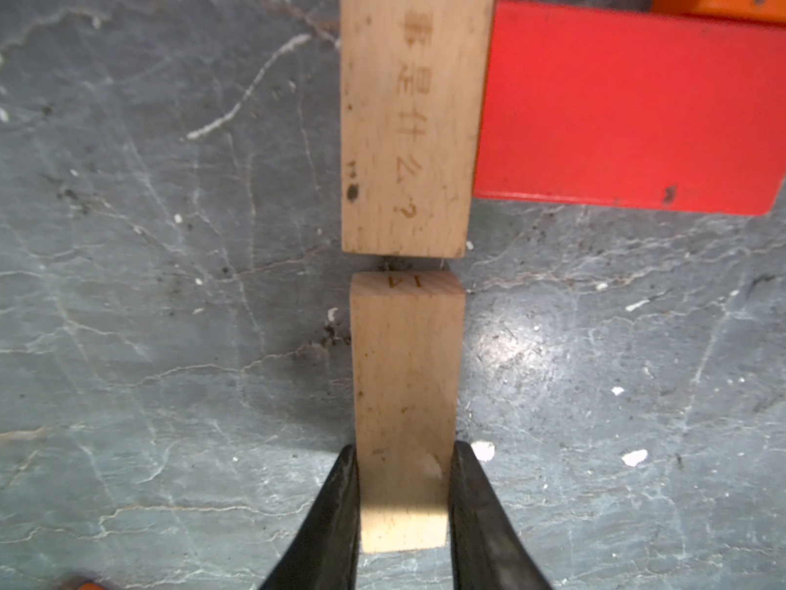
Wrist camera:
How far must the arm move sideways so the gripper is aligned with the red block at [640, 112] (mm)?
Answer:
right 41 mm
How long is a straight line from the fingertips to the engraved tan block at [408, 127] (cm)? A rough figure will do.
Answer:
8 cm
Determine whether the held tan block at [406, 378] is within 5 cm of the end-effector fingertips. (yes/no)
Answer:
yes
